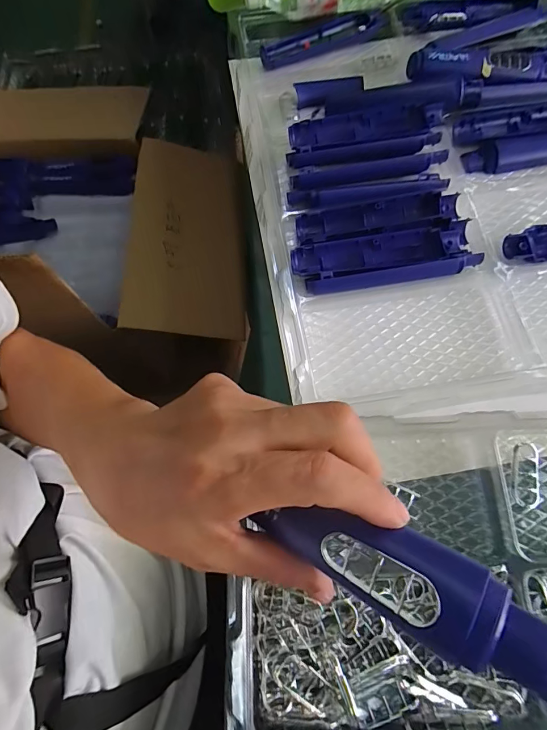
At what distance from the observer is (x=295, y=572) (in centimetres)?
19.0

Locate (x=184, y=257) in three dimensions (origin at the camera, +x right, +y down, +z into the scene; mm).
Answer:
(-165, -200, 742)

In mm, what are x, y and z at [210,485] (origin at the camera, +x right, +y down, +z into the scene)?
(-25, 48, 160)

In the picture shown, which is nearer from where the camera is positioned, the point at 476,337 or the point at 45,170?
the point at 476,337

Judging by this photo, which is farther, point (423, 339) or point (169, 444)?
point (423, 339)

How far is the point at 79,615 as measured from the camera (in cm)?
28.9

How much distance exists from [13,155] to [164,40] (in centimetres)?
71.7

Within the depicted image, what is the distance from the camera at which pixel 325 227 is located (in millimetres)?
419

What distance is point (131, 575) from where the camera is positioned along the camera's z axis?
0.34 m

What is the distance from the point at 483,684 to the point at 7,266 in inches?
20.53

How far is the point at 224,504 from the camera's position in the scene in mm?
160

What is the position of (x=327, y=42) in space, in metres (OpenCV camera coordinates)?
(0.071, -0.424, 0.525)

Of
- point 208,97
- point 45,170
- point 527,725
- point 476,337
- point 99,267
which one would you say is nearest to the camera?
point 527,725

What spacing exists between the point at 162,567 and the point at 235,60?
61.2cm

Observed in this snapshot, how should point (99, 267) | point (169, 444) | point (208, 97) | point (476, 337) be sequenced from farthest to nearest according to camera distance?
point (208, 97) → point (99, 267) → point (476, 337) → point (169, 444)

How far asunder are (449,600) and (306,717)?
0.643 feet

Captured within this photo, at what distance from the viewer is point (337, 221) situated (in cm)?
41.8

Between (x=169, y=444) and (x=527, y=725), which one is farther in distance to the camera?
(x=527, y=725)

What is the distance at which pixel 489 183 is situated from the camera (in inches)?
17.51

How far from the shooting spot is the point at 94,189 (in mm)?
684

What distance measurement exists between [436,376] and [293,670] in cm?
26.3

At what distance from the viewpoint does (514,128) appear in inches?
18.54
